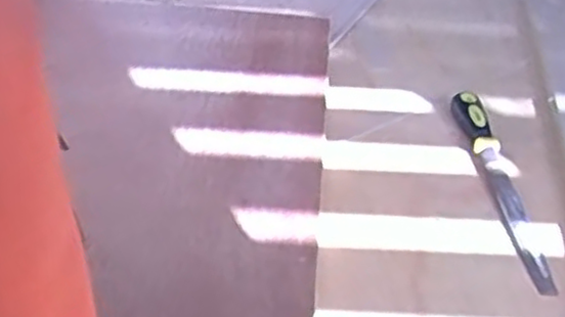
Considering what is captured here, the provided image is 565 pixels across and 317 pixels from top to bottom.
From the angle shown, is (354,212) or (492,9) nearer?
(354,212)

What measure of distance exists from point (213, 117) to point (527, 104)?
1.202ft

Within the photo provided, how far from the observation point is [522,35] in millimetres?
1018

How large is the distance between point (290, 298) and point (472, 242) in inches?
7.66

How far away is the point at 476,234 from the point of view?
26.14 inches

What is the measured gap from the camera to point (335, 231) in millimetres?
646

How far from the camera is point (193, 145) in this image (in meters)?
0.706

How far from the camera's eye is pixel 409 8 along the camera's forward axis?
44.46 inches

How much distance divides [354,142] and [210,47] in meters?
0.228

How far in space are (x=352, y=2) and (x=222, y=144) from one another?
521 mm

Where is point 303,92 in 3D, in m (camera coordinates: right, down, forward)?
(0.022, -0.070, 0.801)

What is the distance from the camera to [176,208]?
0.624 m

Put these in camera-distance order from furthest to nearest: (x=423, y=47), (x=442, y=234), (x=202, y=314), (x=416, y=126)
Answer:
(x=423, y=47) → (x=416, y=126) → (x=442, y=234) → (x=202, y=314)

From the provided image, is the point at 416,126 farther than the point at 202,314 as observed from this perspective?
Yes

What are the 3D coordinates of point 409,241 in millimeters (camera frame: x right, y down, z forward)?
(110, 72, 650)

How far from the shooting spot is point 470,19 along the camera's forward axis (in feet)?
3.537

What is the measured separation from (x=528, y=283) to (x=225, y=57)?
421 millimetres

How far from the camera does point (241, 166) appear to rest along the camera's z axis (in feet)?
2.230

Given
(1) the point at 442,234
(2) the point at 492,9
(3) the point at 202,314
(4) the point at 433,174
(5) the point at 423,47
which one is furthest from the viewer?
(2) the point at 492,9

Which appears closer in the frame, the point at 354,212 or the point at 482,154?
the point at 354,212

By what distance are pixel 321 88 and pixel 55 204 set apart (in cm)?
55.8

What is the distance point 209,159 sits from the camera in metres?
0.689

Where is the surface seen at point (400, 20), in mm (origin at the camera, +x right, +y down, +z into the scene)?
(168, -196, 1078)
